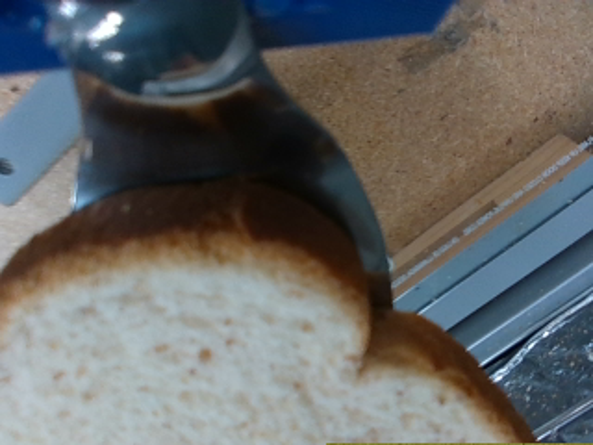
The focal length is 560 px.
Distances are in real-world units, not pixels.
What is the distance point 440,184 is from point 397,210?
0.081 feet

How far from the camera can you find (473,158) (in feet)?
0.91

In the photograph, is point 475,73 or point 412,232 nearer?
point 475,73

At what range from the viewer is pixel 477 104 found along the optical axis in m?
0.27

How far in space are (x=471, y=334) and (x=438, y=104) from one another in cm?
10.8

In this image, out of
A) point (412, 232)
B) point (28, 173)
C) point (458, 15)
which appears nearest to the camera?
point (28, 173)

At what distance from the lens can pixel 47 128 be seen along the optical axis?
0.21 m

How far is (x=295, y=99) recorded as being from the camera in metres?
0.26

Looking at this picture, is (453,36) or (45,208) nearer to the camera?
(453,36)

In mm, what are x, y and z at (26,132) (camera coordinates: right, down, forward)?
(-104, -33, 213)

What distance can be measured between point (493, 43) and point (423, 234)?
0.10 meters

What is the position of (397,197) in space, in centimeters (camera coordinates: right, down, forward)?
(4.6, -1.1, 28.5)

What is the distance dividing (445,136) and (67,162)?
0.597 ft

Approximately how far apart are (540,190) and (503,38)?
3.17 inches

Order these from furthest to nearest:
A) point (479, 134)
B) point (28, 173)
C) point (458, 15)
point (479, 134) > point (458, 15) > point (28, 173)

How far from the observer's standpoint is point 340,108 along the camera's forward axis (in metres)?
0.27

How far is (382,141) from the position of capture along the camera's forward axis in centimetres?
27.3

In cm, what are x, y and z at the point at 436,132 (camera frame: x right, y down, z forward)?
(6.3, -4.2, 27.2)

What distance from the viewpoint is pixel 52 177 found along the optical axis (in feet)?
0.91

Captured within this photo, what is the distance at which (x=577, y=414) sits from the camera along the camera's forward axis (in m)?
0.17

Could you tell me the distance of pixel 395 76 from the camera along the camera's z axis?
26.0cm

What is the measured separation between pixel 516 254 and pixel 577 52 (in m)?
0.11

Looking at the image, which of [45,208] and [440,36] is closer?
[440,36]
